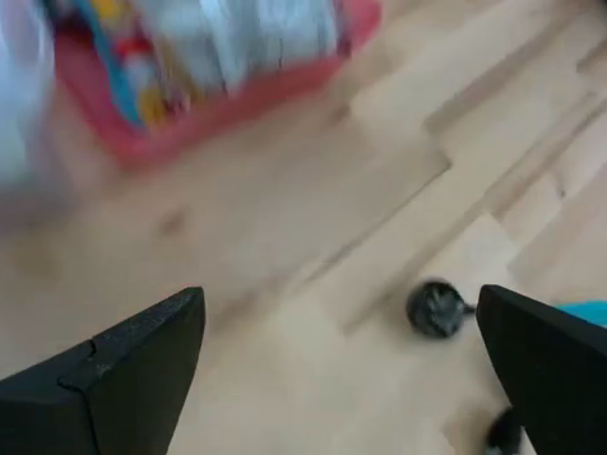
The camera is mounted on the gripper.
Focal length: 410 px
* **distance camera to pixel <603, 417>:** 6.7cm
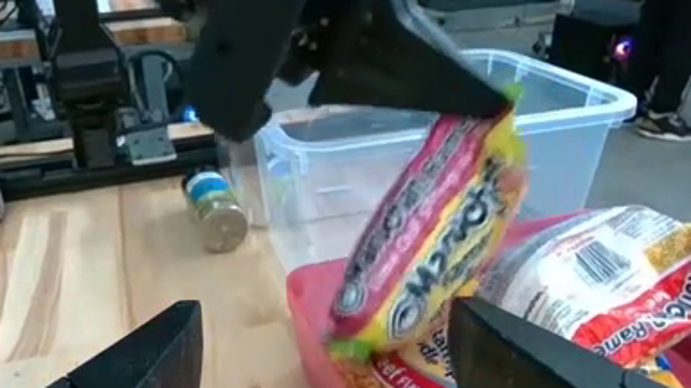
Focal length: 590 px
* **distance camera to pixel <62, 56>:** 55.6cm
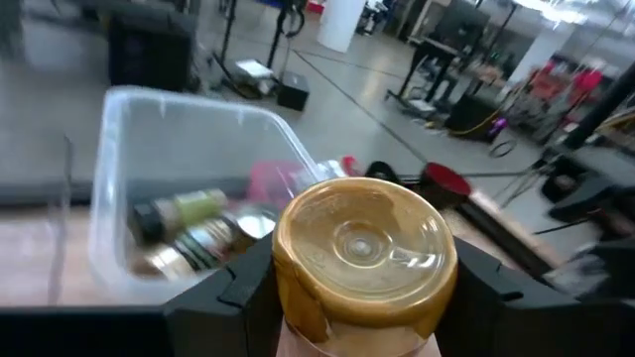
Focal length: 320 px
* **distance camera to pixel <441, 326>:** 8.1cm
